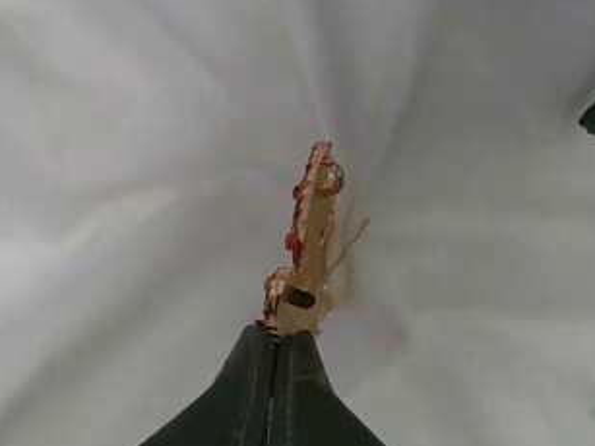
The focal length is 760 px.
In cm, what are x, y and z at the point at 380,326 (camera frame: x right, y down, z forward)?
(2.5, 3.1, 22.3)

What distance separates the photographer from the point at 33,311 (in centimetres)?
20.8

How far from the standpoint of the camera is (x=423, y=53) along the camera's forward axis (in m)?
0.22

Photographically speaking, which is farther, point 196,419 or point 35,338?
point 35,338

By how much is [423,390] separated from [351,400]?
2.2 centimetres

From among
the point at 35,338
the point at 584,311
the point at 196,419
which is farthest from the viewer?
the point at 584,311

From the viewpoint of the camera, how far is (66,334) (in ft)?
0.68

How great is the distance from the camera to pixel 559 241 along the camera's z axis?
0.762 ft

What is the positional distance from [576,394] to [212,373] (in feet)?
0.36

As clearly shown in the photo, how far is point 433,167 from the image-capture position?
224mm

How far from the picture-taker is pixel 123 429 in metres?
0.21

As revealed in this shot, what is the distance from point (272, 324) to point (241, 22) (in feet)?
0.37

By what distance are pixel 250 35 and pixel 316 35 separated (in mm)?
19

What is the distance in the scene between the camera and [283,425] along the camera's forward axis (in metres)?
0.10

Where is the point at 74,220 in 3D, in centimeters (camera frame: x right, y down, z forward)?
(-6.1, -0.1, 20.9)

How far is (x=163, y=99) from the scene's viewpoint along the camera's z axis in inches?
8.39

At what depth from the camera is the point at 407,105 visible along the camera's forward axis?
221 millimetres

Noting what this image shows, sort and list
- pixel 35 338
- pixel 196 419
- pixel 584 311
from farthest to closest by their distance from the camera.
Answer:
pixel 584 311 > pixel 35 338 > pixel 196 419

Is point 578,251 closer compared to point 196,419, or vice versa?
point 196,419

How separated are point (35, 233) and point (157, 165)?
0.04 metres

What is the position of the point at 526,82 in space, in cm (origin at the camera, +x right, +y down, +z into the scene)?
(6.9, -4.2, 22.9)
